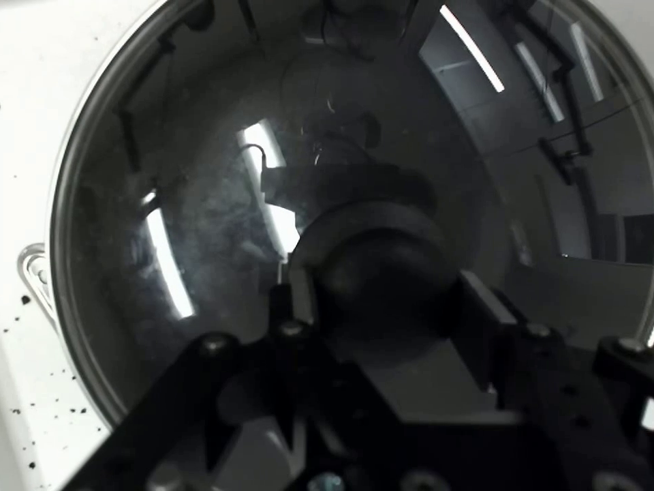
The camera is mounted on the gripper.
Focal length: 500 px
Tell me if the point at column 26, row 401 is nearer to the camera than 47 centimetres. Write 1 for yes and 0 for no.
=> 1
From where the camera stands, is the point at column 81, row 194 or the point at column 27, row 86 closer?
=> point at column 81, row 194
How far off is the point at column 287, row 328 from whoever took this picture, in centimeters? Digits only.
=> 12
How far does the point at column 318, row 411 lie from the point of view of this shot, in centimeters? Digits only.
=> 9
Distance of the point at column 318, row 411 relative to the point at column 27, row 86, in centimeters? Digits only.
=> 28
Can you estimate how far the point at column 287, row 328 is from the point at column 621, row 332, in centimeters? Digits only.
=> 15
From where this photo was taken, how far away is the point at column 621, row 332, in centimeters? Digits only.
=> 21
